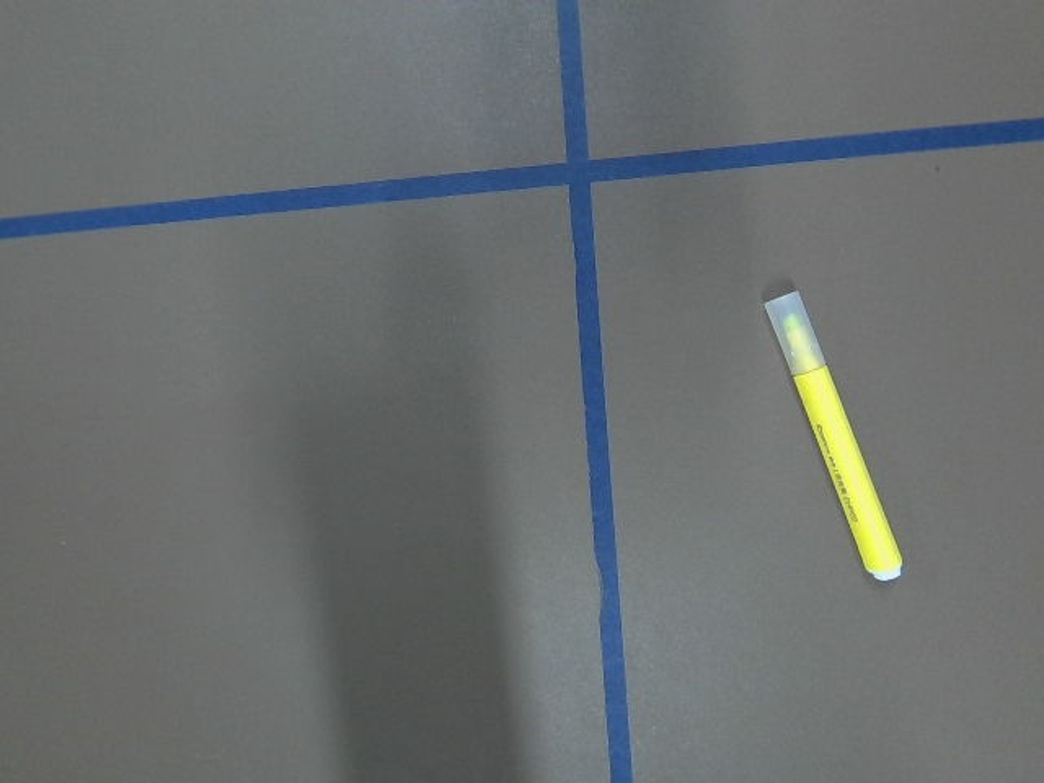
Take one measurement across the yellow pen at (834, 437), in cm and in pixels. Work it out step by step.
Physical size: about 13.3 cm
Opposite edges: (781, 297), (889, 579)
Apparent size = sqrt((889 - 781)^2 + (579 - 297)^2) = 302 px
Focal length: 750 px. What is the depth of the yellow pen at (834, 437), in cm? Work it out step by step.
Distance from the camera = focal length * physical size / apparent size = 750 * 13.3 / 302 = 33.0 cm
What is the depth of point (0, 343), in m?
0.37
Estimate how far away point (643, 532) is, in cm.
35.1
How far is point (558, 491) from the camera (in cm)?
35.4
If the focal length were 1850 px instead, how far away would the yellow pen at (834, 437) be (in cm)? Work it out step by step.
Distance from the camera = focal length * physical size / apparent size = 1850 * 13.3 / 302 = 81.5 cm
